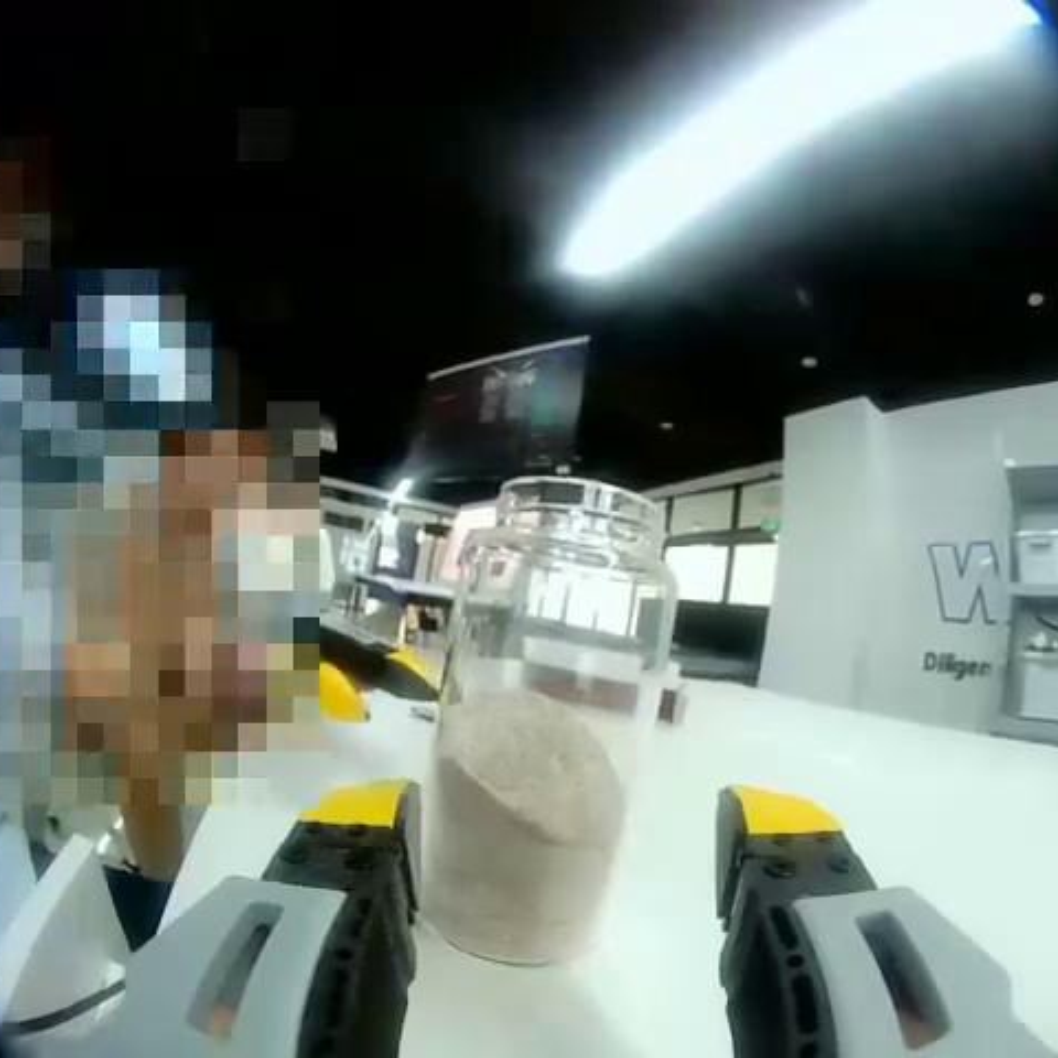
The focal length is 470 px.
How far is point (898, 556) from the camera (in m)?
2.29
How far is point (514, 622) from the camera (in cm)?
12.4
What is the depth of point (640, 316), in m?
2.53
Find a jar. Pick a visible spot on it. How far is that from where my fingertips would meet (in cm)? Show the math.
Where the fingertips would meet: pixel (605, 760), depth ~ 12.8 cm
Jar: pixel (563, 607), depth ~ 12.2 cm
Forward = object depth - fingertip depth = 12.2 - 12.8 = -0.6 cm
Right of the fingertips ~ -1.2 cm
Down from the fingertips ~ -4.6 cm
Total distance = sqrt(forward**2 + right**2 + down**2) = sqrt((-0.6)**2 + (-1.2)**2 + (-4.6)**2) = 4.8 cm
